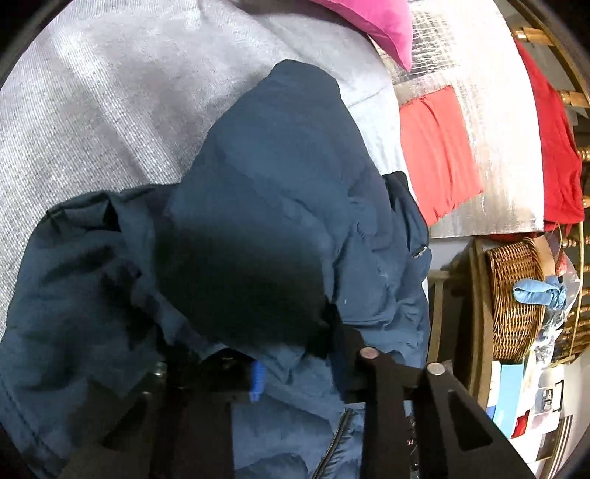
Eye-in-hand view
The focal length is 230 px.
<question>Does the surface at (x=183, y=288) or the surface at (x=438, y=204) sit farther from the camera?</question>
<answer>the surface at (x=438, y=204)</answer>
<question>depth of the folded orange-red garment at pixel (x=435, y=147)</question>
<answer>0.499 m</answer>
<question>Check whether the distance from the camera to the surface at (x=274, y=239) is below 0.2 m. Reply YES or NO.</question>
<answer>YES</answer>
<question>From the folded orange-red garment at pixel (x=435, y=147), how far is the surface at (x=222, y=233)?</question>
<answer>0.659 m</answer>
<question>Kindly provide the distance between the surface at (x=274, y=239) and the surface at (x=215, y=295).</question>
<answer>0.033 m</answer>
